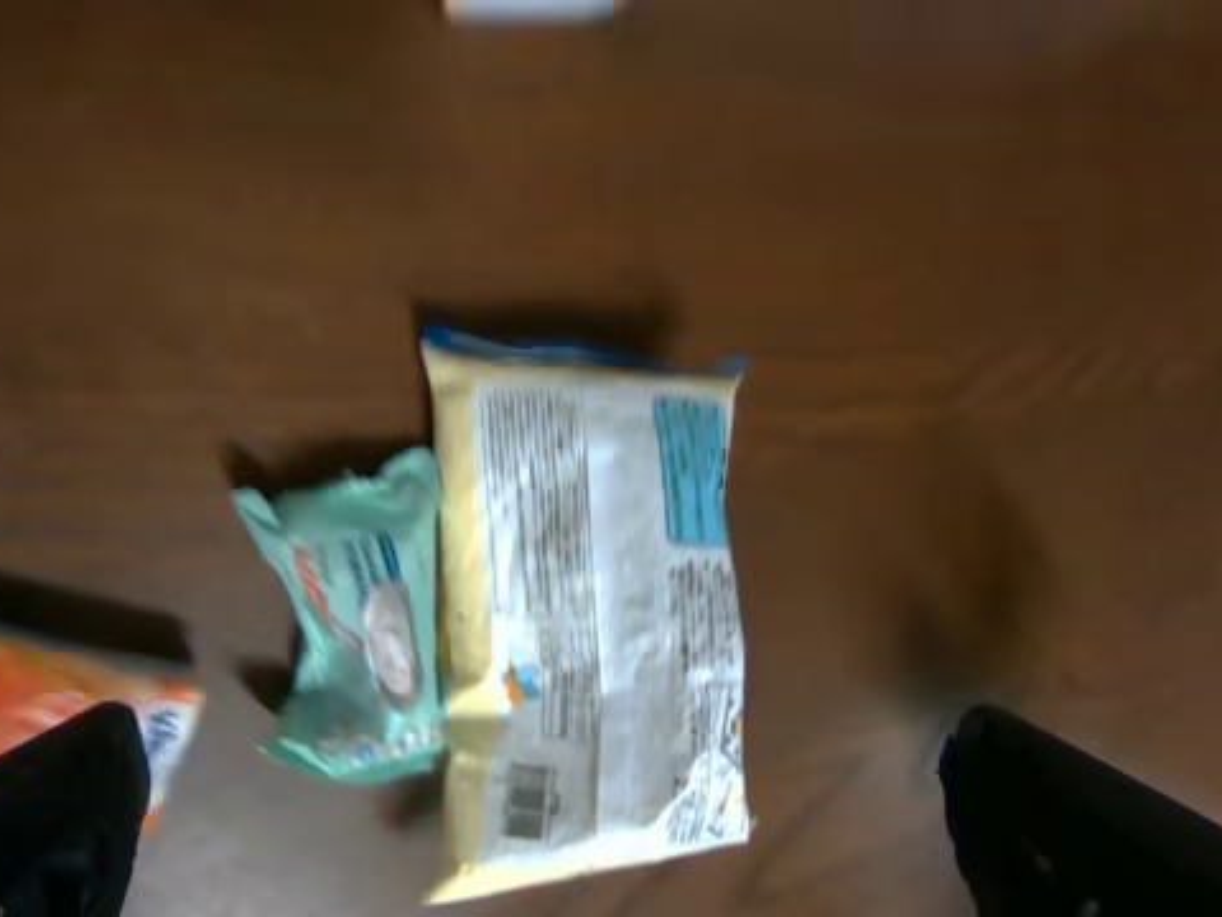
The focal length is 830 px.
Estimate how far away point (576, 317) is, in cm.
36.1
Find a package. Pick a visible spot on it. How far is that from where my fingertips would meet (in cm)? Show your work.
Where the fingertips would meet: pixel (529, 752), depth ~ 9.5 cm
Package: pixel (342, 533), depth ~ 28.0 cm
Ahead = object depth - fingertip depth = 28.0 - 9.5 = 18.5 cm
Right of the fingertips ~ -6.5 cm
Down from the fingertips ~ -0.9 cm
Total distance = sqrt(ahead**2 + right**2 + down**2) = sqrt(18.5**2 + (-6.5)**2 + (-0.9)**2) = 19.6 cm
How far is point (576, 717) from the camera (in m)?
0.307
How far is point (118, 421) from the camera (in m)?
0.274
